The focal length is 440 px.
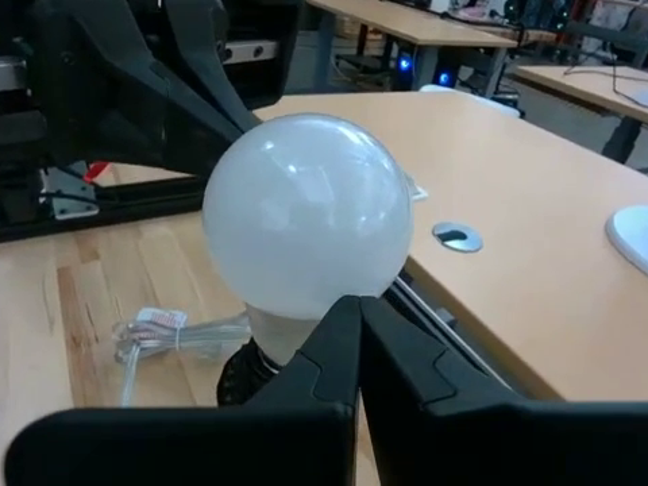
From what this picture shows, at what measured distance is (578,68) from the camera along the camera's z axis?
1566mm

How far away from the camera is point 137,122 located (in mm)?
173

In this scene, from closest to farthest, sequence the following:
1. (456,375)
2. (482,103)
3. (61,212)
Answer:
(456,375), (61,212), (482,103)

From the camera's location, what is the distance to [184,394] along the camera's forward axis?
0.380 m

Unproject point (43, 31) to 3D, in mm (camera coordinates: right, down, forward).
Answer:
(-98, -74, 155)

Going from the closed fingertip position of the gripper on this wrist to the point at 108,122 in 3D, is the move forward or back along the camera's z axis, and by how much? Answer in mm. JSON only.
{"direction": "forward", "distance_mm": 69}

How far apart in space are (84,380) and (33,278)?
0.156m

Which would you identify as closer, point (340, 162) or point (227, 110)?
point (340, 162)

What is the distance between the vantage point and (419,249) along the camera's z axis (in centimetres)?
59.8

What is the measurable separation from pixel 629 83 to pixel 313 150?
1749mm

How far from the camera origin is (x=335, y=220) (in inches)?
4.85

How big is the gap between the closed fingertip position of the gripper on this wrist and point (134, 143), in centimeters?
12.6

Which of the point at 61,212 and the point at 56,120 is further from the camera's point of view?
the point at 61,212

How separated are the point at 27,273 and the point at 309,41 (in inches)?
137.14

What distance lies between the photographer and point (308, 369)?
0.071 meters

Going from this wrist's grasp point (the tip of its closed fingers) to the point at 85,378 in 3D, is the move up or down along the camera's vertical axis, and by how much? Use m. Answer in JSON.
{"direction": "down", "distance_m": 0.098}

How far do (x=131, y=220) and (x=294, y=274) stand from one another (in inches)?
20.02

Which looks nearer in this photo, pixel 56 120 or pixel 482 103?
pixel 56 120

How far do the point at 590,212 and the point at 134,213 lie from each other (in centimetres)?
72.8

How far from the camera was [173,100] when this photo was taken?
0.161 m

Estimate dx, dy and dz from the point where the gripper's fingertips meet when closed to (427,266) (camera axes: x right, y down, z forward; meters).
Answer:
(0.120, 0.012, 0.459)

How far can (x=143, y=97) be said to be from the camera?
0.165 m

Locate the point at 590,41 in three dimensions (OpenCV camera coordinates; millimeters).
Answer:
(2209, -1672, 3631)

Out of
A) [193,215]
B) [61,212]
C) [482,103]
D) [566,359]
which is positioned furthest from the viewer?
[482,103]

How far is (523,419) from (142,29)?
207mm

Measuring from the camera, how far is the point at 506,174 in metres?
0.846

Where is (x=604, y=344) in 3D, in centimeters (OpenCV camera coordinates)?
(31.3, 11.4, 49.2)
